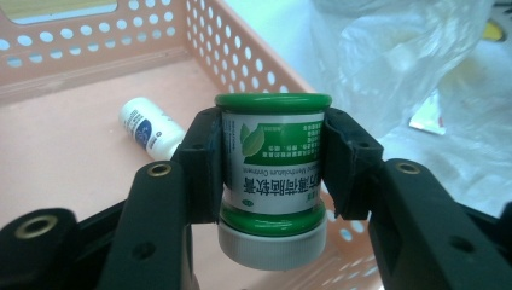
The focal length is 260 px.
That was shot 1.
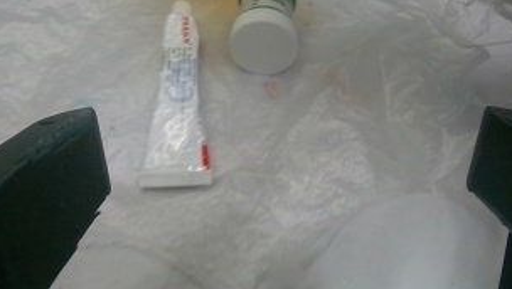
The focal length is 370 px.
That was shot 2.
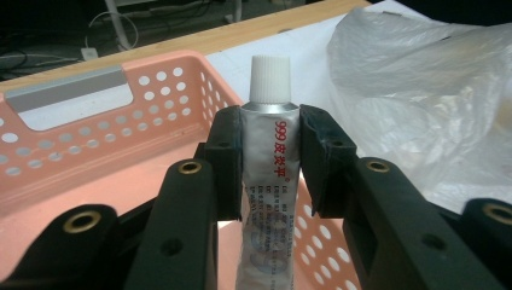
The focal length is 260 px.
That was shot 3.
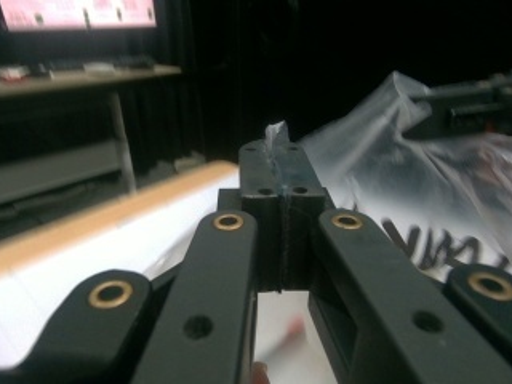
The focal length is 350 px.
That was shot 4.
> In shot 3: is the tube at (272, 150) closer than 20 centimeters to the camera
yep
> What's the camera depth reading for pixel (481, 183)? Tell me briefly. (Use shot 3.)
Approximately 25.9 centimeters.
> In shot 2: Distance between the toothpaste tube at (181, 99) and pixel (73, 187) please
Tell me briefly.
It comes to 13.0 centimeters.
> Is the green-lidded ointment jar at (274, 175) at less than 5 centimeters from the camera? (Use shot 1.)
nope
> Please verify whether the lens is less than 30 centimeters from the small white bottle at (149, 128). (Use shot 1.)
yep
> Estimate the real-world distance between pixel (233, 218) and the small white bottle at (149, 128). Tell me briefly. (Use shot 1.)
About 12.2 centimeters apart.
